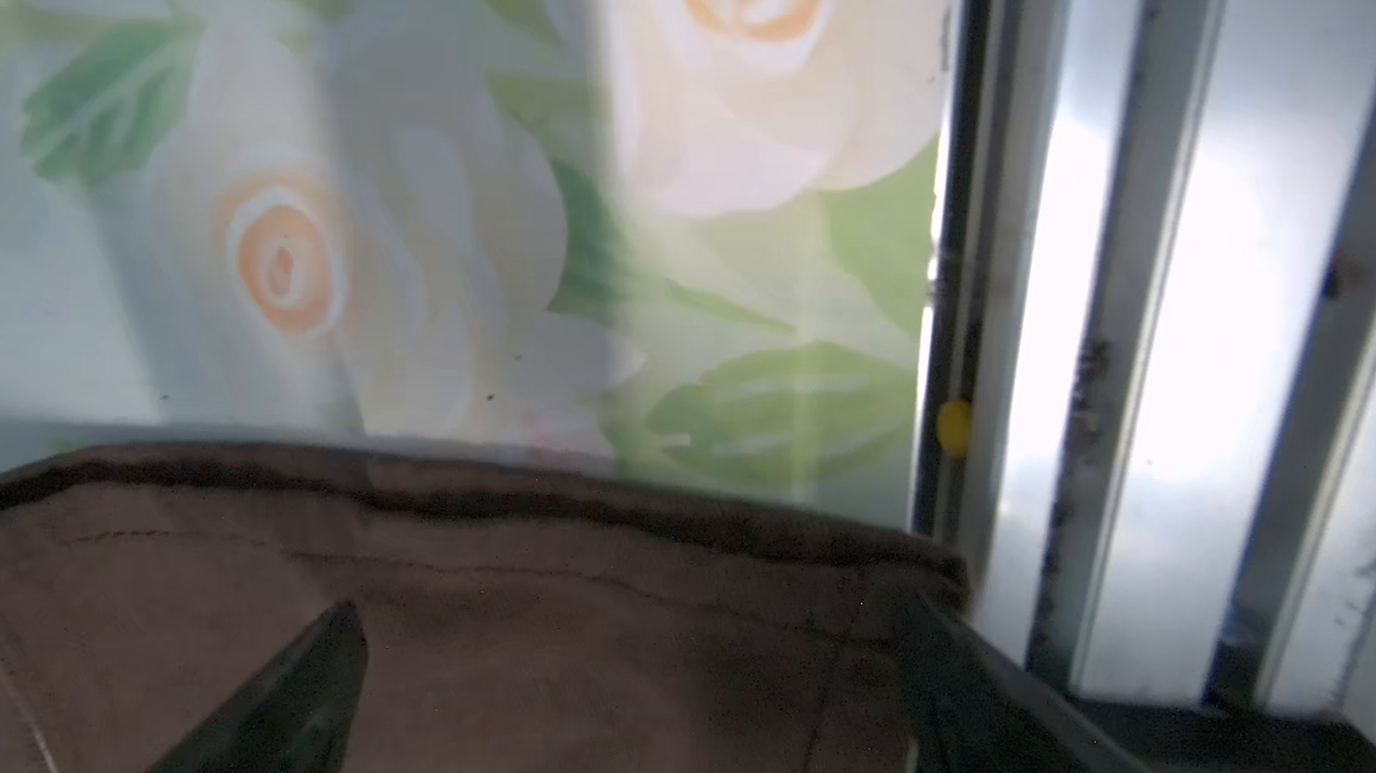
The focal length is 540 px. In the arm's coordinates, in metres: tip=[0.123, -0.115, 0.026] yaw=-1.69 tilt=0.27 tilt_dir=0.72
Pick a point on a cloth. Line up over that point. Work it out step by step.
Cloth: pixel (598, 625)
Spot straight below the gripper: (630, 554)
Offset right in the picture ~ -0.006 m
Offset up in the picture ~ -0.016 m
Picture right, in the arm's axes = (cos(yaw), sin(yaw)) = (cos(-1.69), sin(-1.69)) = (-0.119, -0.993)
Picture up, in the arm's axes = (-sin(yaw), cos(yaw)) = (0.993, -0.119)
Move = offset right * picture right + offset up * picture up = -0.006 * (-0.119, -0.993) + (-0.016) * (0.993, -0.119) = (-0.015, 0.008) m
New position = tip + move = (0.123, -0.115) + (-0.015, 0.008) = (0.108, -0.107) m
Distance to move = sqrt((-0.015)**2 + 0.008**2) = 0.017 m
Lined up already (within 0.02 m)? 0.017 < 0.02, so yes
